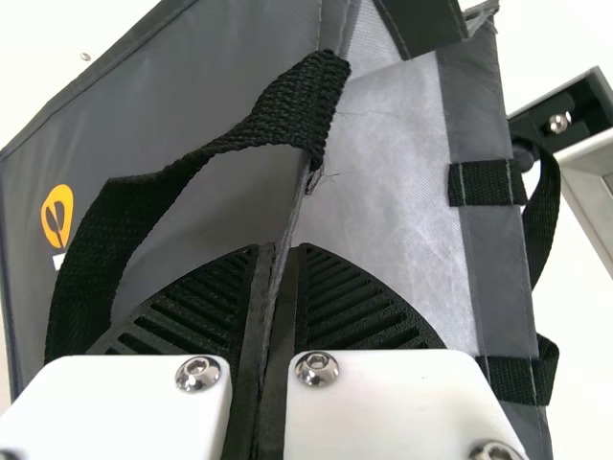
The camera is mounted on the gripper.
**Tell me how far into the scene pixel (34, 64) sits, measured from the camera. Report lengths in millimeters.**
526 mm

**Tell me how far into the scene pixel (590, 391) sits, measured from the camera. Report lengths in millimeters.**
390 mm

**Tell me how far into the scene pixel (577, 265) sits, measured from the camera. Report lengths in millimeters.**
456 mm

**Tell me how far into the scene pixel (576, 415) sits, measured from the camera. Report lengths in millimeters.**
386 mm

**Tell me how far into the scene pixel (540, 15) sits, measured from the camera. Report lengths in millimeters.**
397 mm

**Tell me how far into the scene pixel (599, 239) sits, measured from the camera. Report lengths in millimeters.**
423 mm

